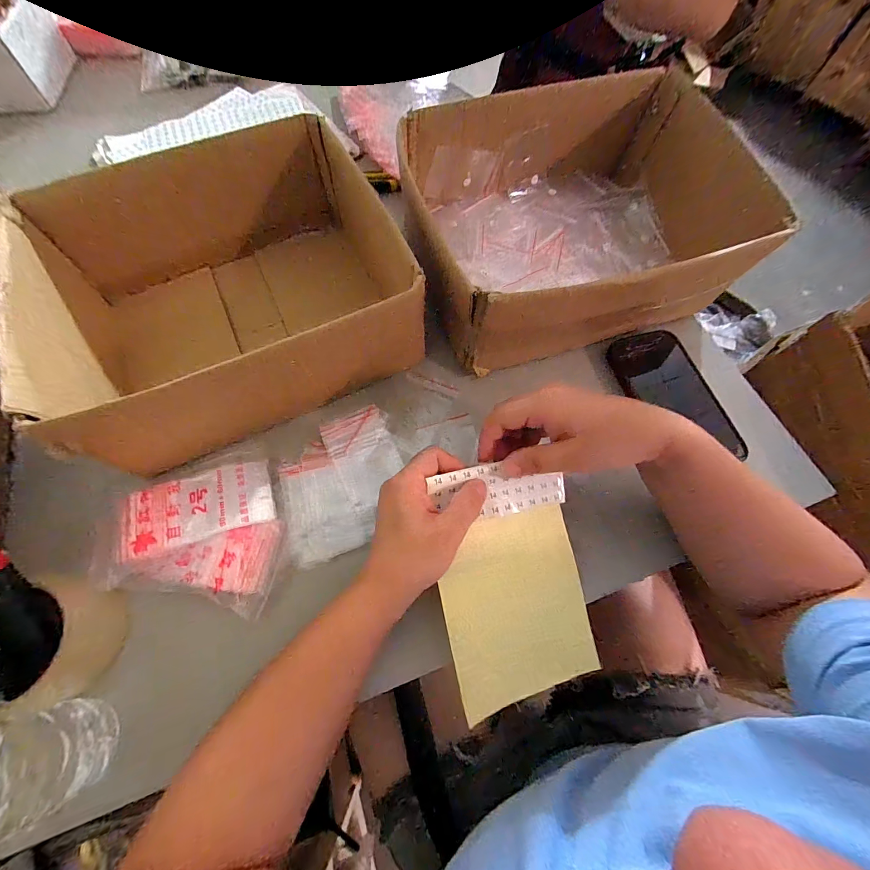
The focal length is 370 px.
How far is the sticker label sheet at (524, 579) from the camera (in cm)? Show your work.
Edge pixels: (487, 463), (532, 695)
Physical size ≈ 19.3 cm
Apparent size = √((532 - 487)² + (695 - 463)²) = 236 px
Depth = focal length × physical size / apparent size = 370 × 19.3 / 236 = 30.3 cm
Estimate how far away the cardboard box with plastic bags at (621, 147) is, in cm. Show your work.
Edge pixels: (415, 252), (755, 156)
Physical size ≈ 39.3 cm
Apparent size = √((755 - 415)² + (252 - 156)²) = 353 px
Depth = focal length × physical size / apparent size = 370 × 39.3 / 353 = 41.2 cm
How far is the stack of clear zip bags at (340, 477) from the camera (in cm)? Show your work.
Edge pixels: (282, 510), (403, 461)
Physical size ≈ 12.6 cm
Apparent size = √((403 - 282)² + (510 - 461)²) = 131 px
Depth = focal length × physical size / apparent size = 370 × 12.6 / 131 = 35.6 cm
